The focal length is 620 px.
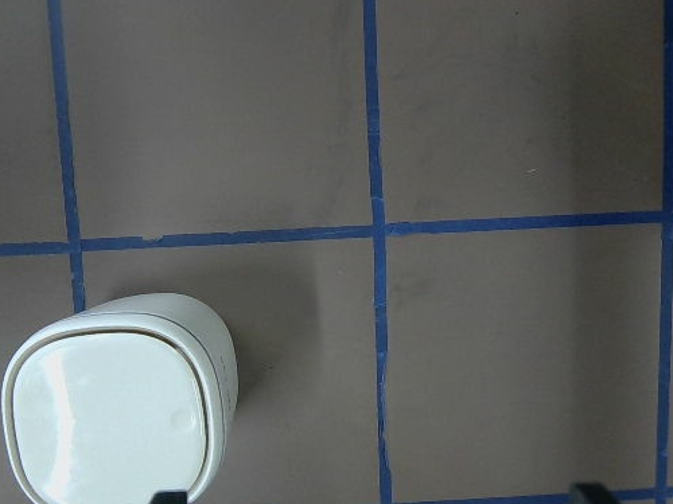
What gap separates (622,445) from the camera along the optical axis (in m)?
0.532

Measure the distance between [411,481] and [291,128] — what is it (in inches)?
12.39

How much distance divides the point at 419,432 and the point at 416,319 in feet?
0.322

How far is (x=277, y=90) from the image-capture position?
1.620ft

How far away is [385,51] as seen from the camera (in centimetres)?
49.3

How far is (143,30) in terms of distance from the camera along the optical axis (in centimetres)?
48.5

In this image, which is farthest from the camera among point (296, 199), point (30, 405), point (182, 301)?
point (296, 199)

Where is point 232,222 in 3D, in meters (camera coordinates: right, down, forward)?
(-0.084, -0.024, 0.503)

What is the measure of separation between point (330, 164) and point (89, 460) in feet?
0.907

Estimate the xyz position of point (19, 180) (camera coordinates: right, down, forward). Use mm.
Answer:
(-251, -56, 493)

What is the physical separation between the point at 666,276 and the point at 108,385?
442 mm

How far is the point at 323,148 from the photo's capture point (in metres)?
0.500

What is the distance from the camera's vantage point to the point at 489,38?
1.622ft

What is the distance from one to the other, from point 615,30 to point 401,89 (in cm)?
17.5

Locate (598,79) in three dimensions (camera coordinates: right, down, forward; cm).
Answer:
(20.9, -13.7, 50.0)

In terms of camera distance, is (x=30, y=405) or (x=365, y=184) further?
(x=365, y=184)

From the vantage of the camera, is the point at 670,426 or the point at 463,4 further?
the point at 670,426

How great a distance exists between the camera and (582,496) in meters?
0.137

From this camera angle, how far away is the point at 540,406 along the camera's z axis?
52.6 cm

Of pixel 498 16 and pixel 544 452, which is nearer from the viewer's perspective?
pixel 498 16

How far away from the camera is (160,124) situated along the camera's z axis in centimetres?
49.3

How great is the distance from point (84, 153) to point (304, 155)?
17.4 centimetres

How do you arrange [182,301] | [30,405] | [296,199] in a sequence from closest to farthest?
[30,405] → [182,301] → [296,199]
